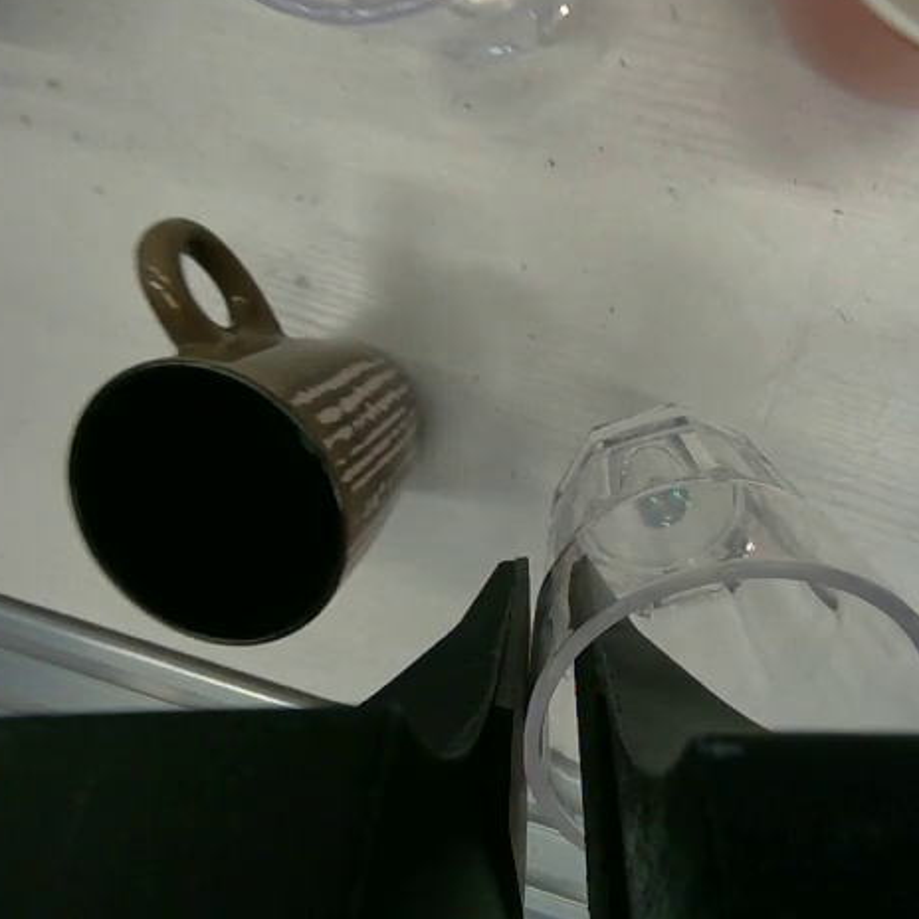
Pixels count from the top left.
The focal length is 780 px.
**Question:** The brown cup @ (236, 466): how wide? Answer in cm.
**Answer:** ~6.3 cm

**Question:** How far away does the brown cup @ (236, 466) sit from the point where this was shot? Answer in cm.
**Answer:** ~20.7 cm

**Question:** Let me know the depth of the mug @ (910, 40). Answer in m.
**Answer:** ~0.109 m

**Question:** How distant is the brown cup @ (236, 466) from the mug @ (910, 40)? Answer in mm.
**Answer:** ~178 mm

